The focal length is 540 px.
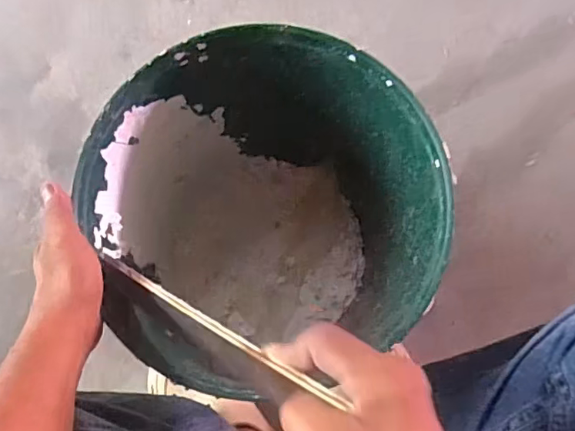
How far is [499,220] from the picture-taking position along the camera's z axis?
0.764 m

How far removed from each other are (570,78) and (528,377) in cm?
49.6

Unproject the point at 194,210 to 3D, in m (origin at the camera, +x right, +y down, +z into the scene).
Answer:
(-0.126, -0.006, 0.719)

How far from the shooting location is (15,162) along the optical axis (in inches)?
29.96

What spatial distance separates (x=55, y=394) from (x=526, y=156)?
675 mm

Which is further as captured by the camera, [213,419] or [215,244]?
[215,244]

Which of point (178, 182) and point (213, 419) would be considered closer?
point (213, 419)

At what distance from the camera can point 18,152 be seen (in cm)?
76.1

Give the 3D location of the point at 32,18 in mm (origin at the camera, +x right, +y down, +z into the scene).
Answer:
(-380, -293, 787)

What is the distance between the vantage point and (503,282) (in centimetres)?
73.8

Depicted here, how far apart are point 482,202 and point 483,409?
373 millimetres

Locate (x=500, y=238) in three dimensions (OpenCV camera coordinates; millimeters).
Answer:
(281, 31, 757)

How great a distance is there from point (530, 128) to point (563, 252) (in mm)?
171

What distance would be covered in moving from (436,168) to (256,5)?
18.30 inches

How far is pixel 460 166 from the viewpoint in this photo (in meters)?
0.776

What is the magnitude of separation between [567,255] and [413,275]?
372 millimetres

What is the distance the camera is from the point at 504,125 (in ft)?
2.552

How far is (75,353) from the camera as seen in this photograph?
1.209 ft

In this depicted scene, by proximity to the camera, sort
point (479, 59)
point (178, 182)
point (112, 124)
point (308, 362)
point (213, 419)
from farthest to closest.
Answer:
point (479, 59) > point (178, 182) > point (213, 419) > point (112, 124) > point (308, 362)

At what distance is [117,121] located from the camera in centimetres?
46.2

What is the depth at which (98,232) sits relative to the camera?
0.469 metres

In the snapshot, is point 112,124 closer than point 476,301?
Yes

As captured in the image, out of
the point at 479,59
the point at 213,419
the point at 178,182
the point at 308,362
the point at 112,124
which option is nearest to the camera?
the point at 308,362
